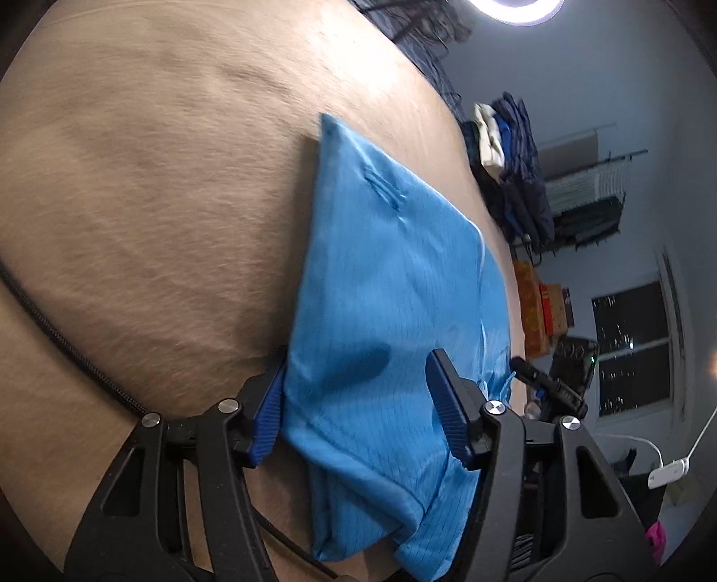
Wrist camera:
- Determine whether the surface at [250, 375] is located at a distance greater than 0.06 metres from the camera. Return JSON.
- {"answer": true}
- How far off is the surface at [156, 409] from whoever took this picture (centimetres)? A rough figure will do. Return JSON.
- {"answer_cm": 7}
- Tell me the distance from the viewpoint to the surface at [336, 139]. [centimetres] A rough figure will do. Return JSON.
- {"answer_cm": 14}
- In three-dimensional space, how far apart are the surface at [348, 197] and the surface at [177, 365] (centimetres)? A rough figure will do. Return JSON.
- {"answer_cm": 11}
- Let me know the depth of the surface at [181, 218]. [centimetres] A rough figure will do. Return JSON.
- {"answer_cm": 9}
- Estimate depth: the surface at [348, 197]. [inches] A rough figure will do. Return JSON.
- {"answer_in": 5}
